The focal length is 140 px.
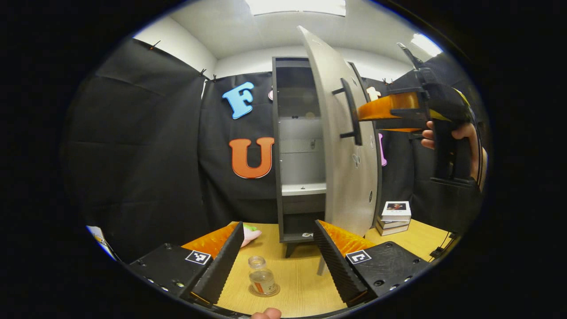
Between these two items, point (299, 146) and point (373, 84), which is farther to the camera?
point (373, 84)

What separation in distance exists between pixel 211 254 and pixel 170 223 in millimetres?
922

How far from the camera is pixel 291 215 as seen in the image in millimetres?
664

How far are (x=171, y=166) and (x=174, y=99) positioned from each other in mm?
520

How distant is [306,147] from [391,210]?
612 millimetres

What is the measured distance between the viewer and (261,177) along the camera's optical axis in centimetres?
87.9

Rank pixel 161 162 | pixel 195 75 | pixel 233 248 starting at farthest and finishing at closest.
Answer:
pixel 195 75 → pixel 161 162 → pixel 233 248

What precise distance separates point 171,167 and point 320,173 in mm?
886

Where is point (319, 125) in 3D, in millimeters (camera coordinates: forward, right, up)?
(722, 202, 219)

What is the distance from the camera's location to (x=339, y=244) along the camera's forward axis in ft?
0.284

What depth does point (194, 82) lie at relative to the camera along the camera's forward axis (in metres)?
0.809

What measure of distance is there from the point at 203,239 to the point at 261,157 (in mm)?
818

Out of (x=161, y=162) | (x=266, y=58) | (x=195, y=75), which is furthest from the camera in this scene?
(x=266, y=58)

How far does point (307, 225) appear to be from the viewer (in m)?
0.538

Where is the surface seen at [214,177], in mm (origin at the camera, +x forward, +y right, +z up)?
(893, -464, -132)

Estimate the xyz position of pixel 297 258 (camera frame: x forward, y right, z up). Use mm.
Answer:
(445, 61, -452)

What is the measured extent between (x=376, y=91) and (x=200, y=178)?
1.691 m

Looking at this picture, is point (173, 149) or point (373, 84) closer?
point (173, 149)

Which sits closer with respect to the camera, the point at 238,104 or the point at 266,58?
the point at 238,104

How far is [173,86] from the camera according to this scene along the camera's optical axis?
24.87 inches

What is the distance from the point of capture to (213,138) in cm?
92.0

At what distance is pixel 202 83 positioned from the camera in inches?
34.99

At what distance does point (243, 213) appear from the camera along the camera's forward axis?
881 millimetres
